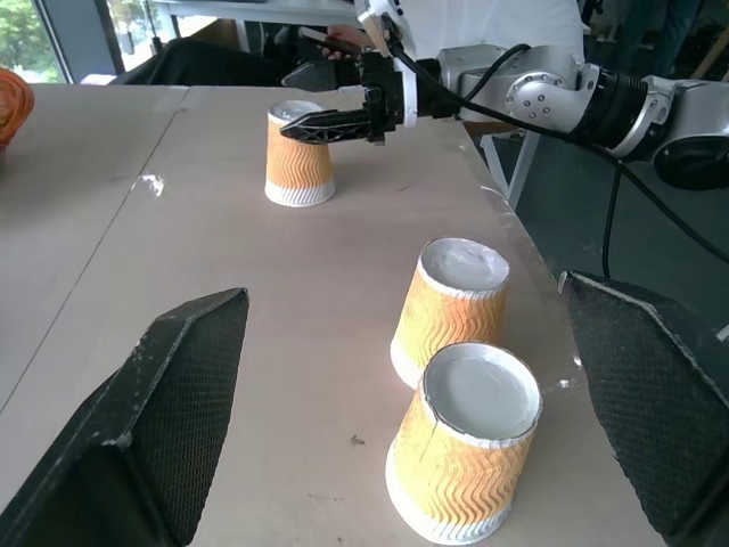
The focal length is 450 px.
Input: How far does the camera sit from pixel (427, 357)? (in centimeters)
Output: 27.7
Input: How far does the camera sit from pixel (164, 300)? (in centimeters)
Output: 34.2
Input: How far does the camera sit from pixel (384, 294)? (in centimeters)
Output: 35.5
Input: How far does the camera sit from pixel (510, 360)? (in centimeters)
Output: 21.2
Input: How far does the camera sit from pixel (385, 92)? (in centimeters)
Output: 34.9
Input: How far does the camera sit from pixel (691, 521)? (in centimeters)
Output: 6.4
